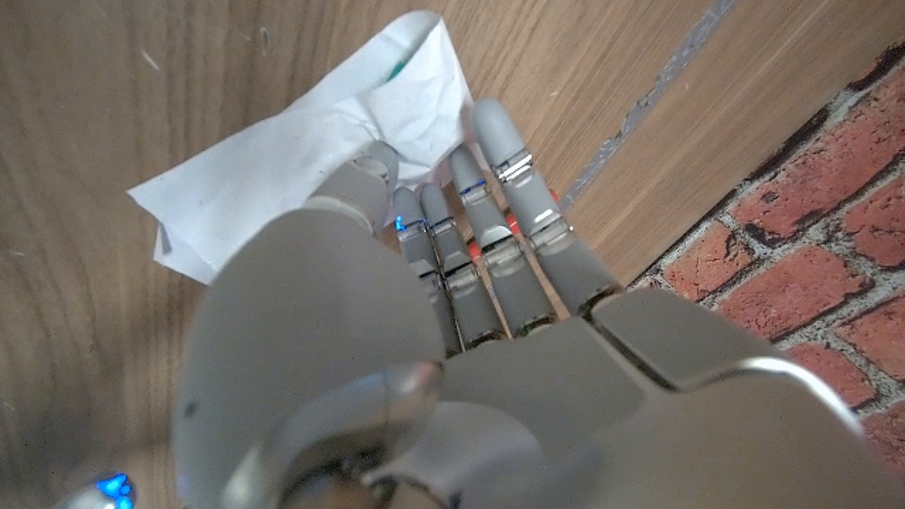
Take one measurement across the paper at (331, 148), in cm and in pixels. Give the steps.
Physical size ≈ 15.0 cm
Endpoints: (155, 261), (459, 67)
Size in the image = √((459 − 155)² + (261 − 67)²) = 361 px
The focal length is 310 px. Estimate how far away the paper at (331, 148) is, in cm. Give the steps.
Depth = focal length × physical size ÷ size in the image = 310 × 15.0 ÷ 361 = 12.9 cm
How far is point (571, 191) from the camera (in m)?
0.227
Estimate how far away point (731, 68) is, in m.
0.211
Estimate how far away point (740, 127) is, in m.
0.263
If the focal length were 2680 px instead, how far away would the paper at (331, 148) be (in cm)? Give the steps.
Depth = focal length × physical size ÷ size in the image = 2680 × 15.0 ÷ 361 = 111.4 cm
